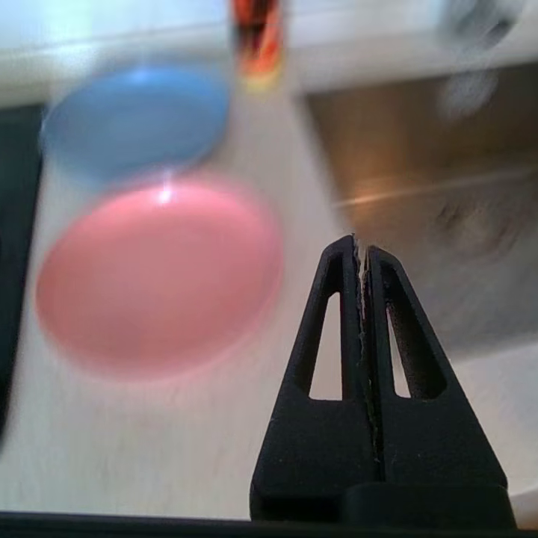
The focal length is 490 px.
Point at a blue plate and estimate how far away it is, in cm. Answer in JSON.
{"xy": [139, 122], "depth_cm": 55.6}
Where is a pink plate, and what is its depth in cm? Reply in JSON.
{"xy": [159, 281], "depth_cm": 42.6}
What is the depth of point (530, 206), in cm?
78.1
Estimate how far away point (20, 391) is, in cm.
36.3
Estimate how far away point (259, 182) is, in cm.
49.4
